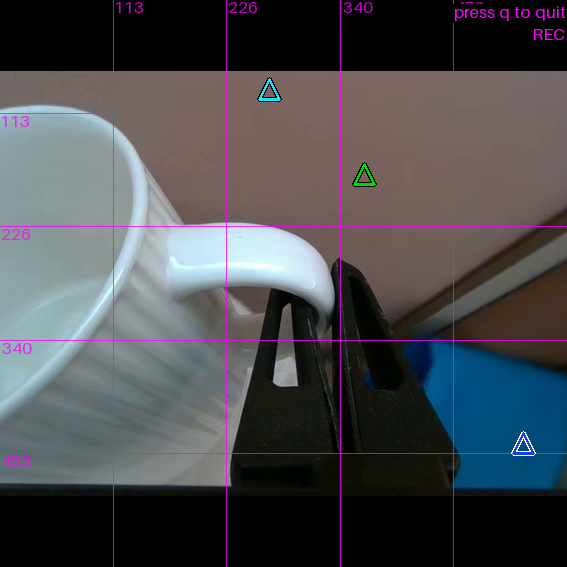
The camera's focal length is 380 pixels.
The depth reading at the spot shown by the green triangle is 312 millimeters.
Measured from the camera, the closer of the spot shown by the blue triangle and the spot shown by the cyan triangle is the spot shown by the cyan triangle.
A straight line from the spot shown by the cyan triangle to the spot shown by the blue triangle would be 558 millimeters long.
